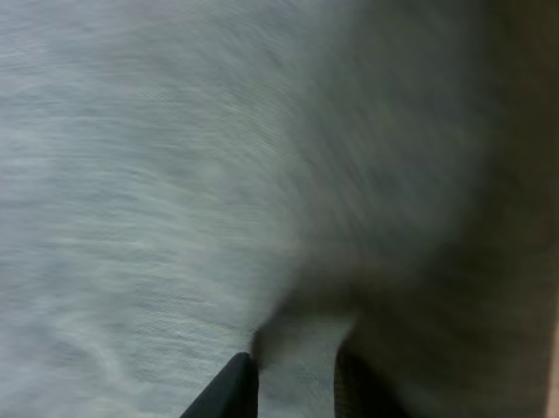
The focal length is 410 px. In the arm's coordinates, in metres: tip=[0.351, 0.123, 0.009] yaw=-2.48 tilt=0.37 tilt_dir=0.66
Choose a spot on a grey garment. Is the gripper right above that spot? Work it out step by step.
Grey garment: at (165, 152)
Going straight down, the gripper lands at: (319, 329)
Offset right in the image ~ -0.045 m
Offset up in the image ~ 0.044 m
Image right, in the arm's axes = (cos(yaw), sin(yaw)) = (cos(-2.48), sin(-2.48)) = (-0.789, -0.614)
Image up, in the arm's axes = (-sin(yaw), cos(yaw)) = (0.614, -0.789)
Move = offset right * image right + offset up * image up = -0.045 * (-0.789, -0.614) + 0.044 * (0.614, -0.789) = (0.063, -0.007) m
New position = tip + move = (0.351, 0.123) + (0.063, -0.007) = (0.414, 0.116) m
Length of the move = sqrt(0.063**2 + (-0.007)**2) = 0.063 m
Lined up (within 0.02 m)? 0.063 >= 0.02, so no
